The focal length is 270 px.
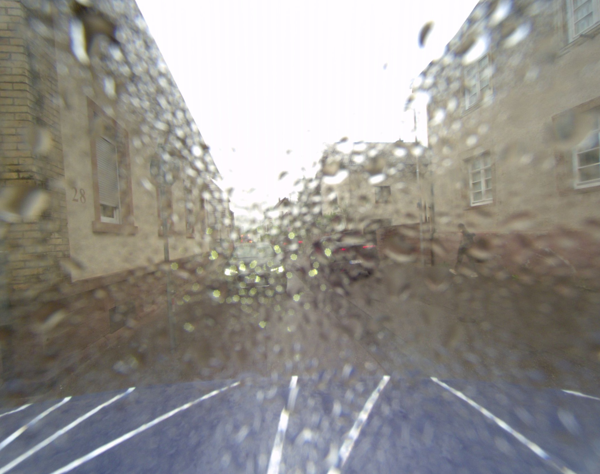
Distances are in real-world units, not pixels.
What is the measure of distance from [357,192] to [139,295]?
17704 mm

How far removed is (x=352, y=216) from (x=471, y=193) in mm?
12220

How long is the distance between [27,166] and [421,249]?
11537 millimetres

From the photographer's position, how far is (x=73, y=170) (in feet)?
12.3

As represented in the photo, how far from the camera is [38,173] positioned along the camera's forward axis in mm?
3055

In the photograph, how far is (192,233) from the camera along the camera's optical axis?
1060 centimetres

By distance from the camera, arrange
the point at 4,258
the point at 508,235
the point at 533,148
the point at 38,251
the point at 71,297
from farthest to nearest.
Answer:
1. the point at 508,235
2. the point at 533,148
3. the point at 71,297
4. the point at 38,251
5. the point at 4,258

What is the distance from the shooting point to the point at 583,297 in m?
5.50

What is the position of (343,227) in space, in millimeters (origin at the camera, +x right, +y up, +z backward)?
(3534, 779, -22619)

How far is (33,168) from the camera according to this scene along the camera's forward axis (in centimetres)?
302

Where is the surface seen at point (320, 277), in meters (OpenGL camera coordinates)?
(0.78, -1.60, -10.62)

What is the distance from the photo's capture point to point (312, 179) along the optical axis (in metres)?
29.9

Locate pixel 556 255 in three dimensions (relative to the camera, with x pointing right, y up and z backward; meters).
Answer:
(5.53, -0.41, -5.96)

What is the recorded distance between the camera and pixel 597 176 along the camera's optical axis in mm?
5741

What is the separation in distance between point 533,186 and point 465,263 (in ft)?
8.04

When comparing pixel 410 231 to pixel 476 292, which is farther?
pixel 410 231

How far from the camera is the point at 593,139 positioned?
17.7 ft

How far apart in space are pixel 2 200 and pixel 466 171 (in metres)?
10.2

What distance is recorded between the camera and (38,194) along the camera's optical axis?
9.99 ft

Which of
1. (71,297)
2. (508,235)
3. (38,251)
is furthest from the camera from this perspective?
(508,235)

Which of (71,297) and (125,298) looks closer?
(71,297)

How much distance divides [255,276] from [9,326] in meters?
4.60

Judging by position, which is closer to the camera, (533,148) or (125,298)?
(125,298)
